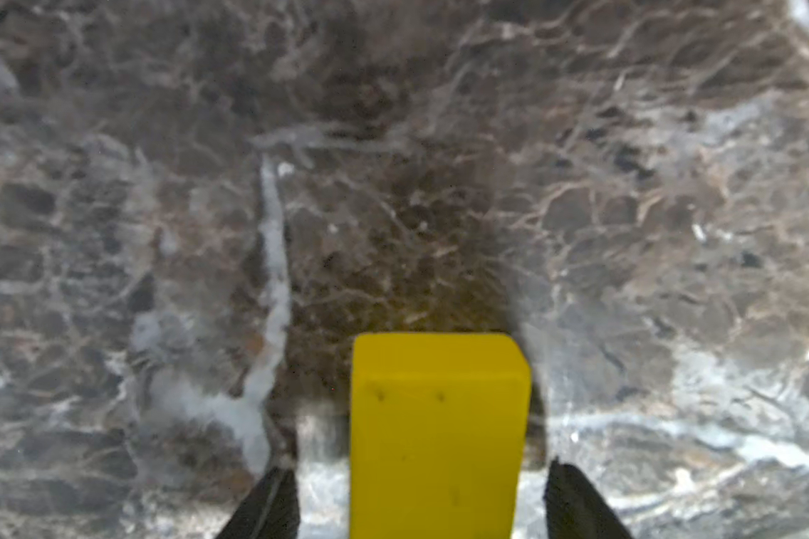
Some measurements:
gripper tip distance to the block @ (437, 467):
2.0cm
